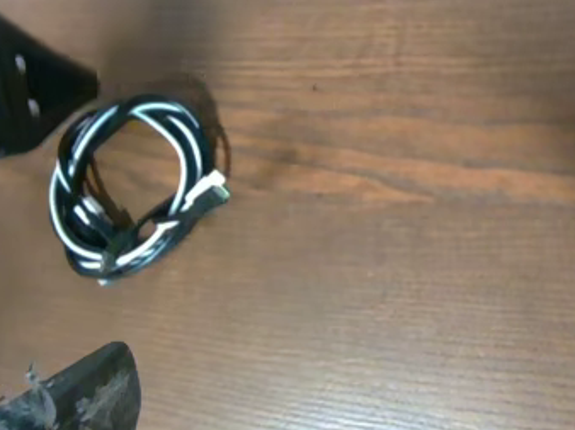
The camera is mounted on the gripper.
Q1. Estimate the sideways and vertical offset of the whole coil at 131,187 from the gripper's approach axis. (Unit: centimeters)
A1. It's 16 cm to the left and 8 cm down in the gripper's frame.

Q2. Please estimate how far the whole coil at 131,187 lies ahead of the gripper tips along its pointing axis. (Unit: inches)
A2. About 11 in, forward only.

